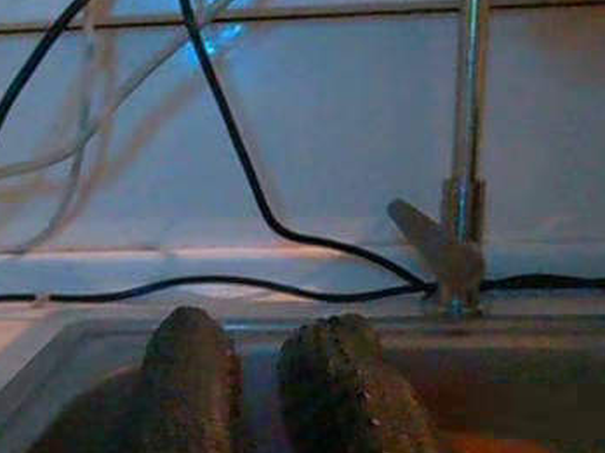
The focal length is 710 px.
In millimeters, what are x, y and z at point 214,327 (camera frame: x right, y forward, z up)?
(-12, 97, -14)

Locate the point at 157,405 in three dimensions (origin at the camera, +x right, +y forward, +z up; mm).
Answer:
(-15, 72, -19)

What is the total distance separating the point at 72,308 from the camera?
19.59 inches

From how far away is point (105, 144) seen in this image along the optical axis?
0.508 metres

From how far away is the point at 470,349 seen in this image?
1.470ft

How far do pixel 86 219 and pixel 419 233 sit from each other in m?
0.251

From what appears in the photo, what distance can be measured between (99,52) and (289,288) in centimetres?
21.6

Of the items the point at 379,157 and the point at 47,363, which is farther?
the point at 379,157

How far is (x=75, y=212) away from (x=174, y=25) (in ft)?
0.515

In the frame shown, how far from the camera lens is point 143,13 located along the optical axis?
473 mm

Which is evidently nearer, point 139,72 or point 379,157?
point 139,72

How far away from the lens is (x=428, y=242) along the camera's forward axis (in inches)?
17.45

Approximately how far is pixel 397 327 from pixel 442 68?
18.0 centimetres

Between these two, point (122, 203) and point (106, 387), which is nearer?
point (106, 387)

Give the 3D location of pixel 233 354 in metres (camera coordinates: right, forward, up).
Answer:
(-0.009, 0.093, -0.018)

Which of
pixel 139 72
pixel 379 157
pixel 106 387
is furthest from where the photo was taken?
pixel 379 157

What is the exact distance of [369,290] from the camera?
1.699 feet

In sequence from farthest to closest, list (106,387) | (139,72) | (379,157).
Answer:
(379,157), (139,72), (106,387)

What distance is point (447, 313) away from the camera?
48.3 centimetres

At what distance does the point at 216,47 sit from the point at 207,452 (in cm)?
45.4

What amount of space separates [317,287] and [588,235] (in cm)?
20.3

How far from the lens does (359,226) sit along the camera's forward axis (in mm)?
524

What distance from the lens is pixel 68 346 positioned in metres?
0.419
